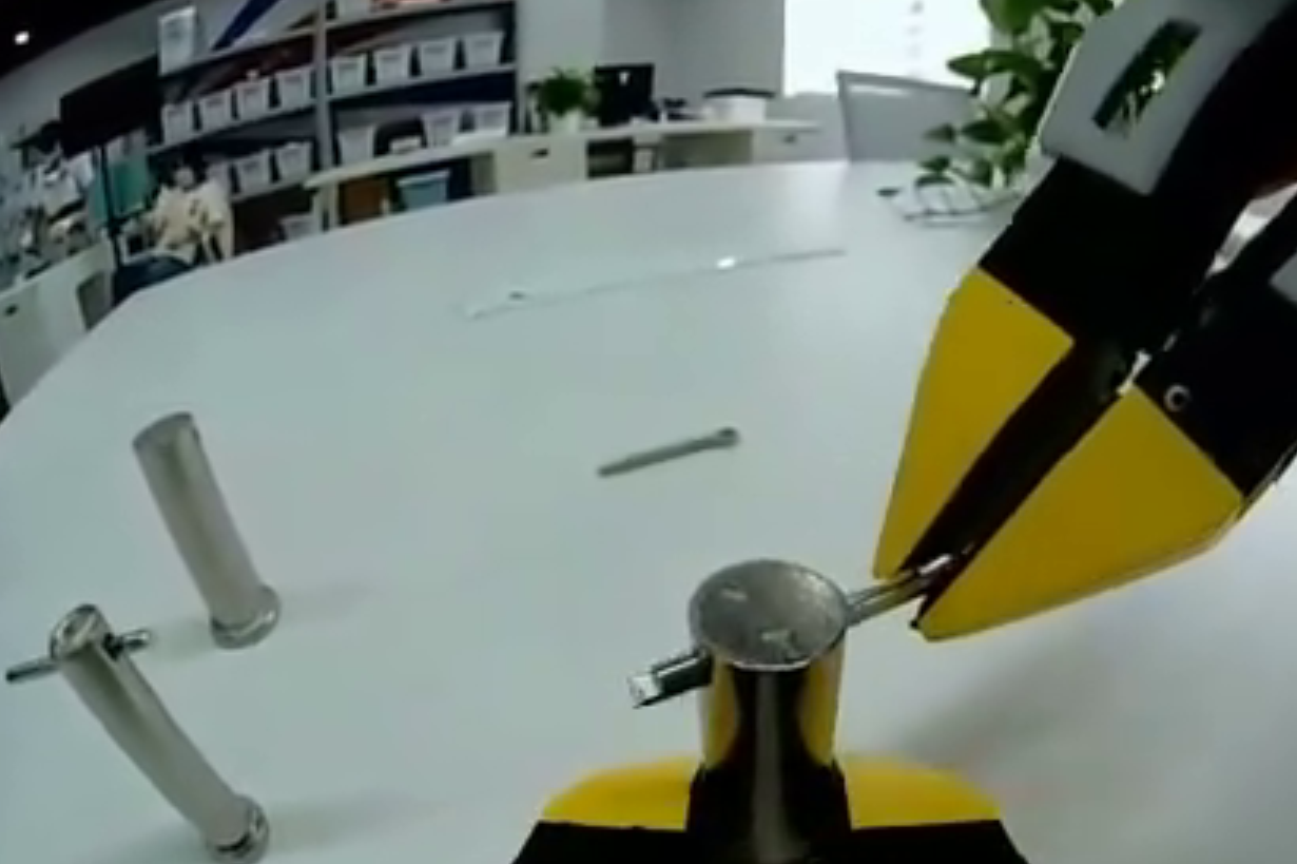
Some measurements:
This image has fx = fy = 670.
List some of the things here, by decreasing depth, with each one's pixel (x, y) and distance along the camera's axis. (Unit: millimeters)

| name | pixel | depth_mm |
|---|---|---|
| white storage bin | [491, 121] | 3956 |
| white storage bin | [479, 52] | 3745 |
| white storage bin | [355, 147] | 3593 |
| white storage bin | [292, 162] | 3419 |
| white storage bin | [349, 71] | 3338 |
| white storage bin | [254, 172] | 3311 |
| white storage bin | [292, 87] | 3189 |
| green potted plant | [564, 99] | 2744 |

